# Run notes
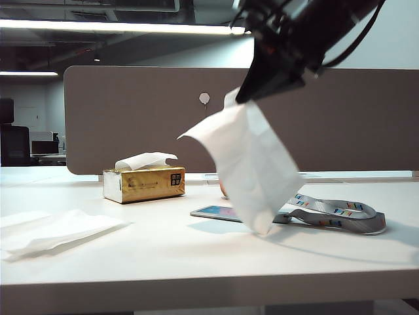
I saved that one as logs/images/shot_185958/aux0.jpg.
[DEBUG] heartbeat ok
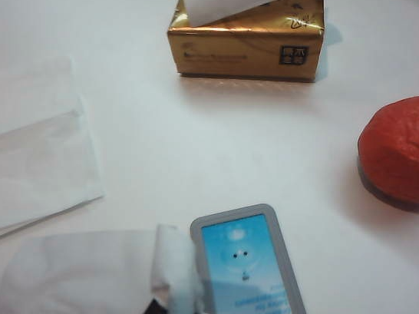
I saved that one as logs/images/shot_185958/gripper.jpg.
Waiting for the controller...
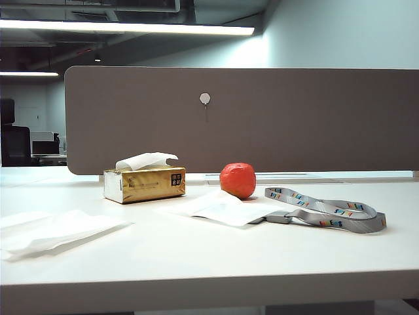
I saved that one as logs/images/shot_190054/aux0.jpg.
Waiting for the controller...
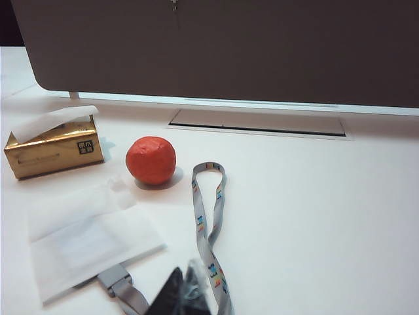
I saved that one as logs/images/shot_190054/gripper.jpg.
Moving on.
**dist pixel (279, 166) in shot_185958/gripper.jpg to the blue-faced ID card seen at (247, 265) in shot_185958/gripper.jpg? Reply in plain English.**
Approximately 8.6 centimetres.

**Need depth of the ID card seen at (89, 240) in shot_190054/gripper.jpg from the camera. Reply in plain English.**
35.2 centimetres.

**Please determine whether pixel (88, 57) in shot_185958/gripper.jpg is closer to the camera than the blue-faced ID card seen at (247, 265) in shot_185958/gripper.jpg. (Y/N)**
N

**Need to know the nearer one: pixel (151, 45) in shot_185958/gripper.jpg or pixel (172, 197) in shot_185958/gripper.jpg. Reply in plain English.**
Pixel (172, 197) in shot_185958/gripper.jpg is closest.

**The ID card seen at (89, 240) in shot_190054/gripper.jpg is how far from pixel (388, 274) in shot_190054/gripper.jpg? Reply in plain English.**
Straight line: 32.9 centimetres.

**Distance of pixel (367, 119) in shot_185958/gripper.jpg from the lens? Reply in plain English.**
Roughly 30.6 centimetres.

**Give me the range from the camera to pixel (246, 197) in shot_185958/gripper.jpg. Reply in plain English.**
Somewhere near 28.0 centimetres.

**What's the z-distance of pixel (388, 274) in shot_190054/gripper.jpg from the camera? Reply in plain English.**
Roughly 30.7 centimetres.

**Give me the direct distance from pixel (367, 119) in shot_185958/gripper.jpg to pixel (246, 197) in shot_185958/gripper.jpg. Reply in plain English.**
Roughly 12.9 centimetres.

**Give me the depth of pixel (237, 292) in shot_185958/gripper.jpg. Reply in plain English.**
24.2 centimetres from the camera.

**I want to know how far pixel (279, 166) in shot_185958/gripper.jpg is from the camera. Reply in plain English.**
29.1 centimetres or so.

